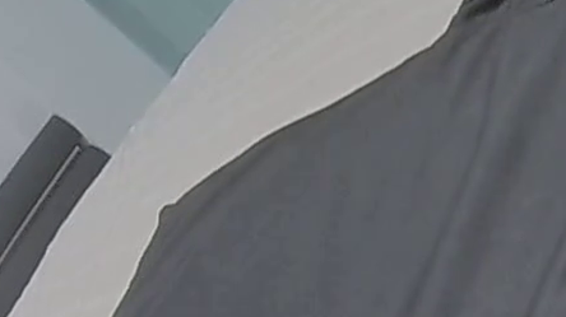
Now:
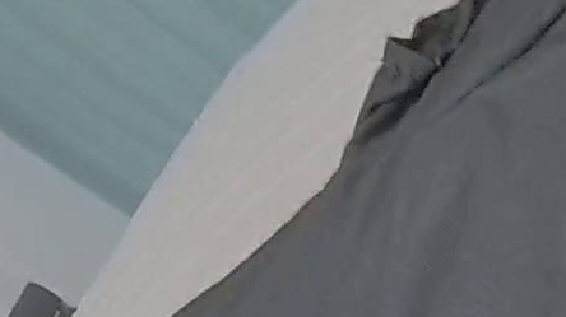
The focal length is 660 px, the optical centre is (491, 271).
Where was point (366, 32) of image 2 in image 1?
out of view
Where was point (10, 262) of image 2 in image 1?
[39, 92]
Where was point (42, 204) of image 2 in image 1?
[77, 41]
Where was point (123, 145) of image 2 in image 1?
out of view
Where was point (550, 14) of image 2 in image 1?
out of view
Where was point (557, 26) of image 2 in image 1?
out of view
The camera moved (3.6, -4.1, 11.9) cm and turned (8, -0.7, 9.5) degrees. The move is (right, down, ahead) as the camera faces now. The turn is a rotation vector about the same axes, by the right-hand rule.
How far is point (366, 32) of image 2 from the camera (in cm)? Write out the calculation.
Match in image 1: out of view, so can't triangulate
Depth ≈ 60.5 cm
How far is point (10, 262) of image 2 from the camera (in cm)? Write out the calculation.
Match in image 1: (39, 92)
Lens distortion: too large to triangulate
Depth ≈ 217.6 cm
